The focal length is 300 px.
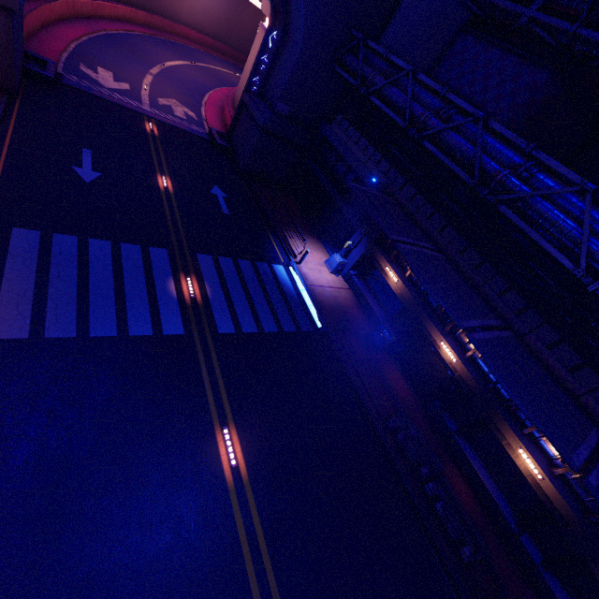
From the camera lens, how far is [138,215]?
45.3 feet

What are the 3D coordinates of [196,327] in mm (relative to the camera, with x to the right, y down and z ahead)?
(-3952, 1055, 11445)

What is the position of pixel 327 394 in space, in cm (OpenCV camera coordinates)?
(117, 401, 1264)

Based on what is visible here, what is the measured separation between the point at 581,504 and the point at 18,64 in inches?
1226

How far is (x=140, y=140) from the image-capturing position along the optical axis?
18.2 meters

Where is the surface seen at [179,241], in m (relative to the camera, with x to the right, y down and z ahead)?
(-5.67, -2.76, 14.11)

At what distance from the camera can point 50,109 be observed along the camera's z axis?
51.2 feet

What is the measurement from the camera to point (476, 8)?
1667 cm

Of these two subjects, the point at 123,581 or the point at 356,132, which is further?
the point at 356,132

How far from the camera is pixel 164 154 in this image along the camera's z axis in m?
18.5

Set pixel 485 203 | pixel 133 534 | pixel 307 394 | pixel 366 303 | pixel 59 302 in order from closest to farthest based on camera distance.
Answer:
1. pixel 133 534
2. pixel 59 302
3. pixel 307 394
4. pixel 485 203
5. pixel 366 303

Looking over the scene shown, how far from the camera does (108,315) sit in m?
9.93

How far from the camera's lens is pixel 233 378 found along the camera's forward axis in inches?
426

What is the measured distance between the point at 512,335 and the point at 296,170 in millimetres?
19129

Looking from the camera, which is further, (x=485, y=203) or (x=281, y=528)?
(x=485, y=203)

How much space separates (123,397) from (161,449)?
186 centimetres

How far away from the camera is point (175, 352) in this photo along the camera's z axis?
10328 mm

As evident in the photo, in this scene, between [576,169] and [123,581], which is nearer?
[123,581]

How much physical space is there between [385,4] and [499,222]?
15618 mm

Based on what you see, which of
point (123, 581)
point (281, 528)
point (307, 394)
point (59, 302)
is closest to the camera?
point (123, 581)

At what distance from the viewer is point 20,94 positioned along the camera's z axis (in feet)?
49.5

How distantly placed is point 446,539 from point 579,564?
4.60 metres

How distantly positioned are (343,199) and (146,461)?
1808cm
